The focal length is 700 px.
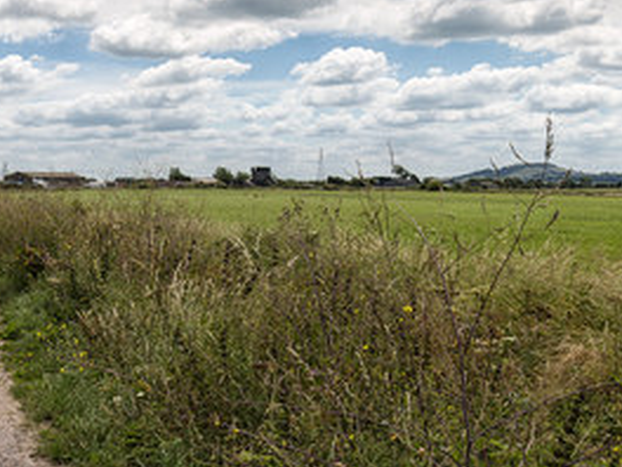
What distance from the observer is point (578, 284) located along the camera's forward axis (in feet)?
29.9

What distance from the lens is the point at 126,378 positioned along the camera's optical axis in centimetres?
730

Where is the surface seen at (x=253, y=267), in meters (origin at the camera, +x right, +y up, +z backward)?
(-0.80, -0.48, -9.34)

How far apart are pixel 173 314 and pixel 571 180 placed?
18.0ft

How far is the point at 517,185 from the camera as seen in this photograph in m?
3.90

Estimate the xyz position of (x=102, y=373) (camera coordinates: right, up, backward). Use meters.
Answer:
(-2.52, -1.69, -8.06)

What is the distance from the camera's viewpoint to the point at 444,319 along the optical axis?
262 inches

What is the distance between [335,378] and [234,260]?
6.61 meters

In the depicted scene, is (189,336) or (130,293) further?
(130,293)

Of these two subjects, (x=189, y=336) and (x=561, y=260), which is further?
(x=561, y=260)

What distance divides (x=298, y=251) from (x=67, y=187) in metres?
18.3

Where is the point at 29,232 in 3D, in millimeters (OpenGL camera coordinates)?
(-7020, 39, -16773)

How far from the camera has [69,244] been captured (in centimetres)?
1339

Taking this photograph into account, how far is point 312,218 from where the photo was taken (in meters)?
11.4

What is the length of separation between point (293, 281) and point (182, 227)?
4.95 meters

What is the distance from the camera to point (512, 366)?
237 inches

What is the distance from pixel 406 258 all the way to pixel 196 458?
148 inches

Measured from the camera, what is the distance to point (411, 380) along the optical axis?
502 cm

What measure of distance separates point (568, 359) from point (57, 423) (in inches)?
203

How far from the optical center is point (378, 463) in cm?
457
